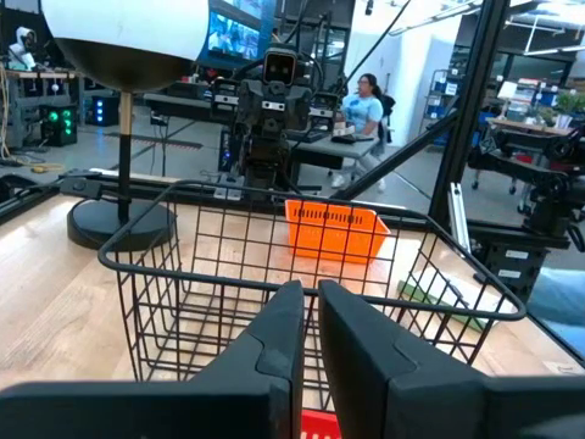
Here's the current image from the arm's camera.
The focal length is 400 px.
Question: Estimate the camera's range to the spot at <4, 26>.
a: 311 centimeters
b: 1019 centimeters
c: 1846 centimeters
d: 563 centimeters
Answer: a: 311 centimeters

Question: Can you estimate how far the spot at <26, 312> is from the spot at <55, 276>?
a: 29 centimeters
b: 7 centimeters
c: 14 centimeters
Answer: b: 7 centimeters

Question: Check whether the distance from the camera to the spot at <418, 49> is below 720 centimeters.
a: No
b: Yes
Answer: b: Yes

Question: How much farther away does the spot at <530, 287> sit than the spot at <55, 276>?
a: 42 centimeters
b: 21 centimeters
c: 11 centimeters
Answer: a: 42 centimeters

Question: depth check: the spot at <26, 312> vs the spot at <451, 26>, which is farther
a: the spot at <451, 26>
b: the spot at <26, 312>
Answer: a: the spot at <451, 26>

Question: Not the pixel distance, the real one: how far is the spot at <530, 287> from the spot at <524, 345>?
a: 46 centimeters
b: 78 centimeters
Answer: a: 46 centimeters

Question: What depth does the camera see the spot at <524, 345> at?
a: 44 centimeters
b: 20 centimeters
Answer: a: 44 centimeters

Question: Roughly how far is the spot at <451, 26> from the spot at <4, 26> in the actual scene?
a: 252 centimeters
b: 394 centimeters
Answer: b: 394 centimeters

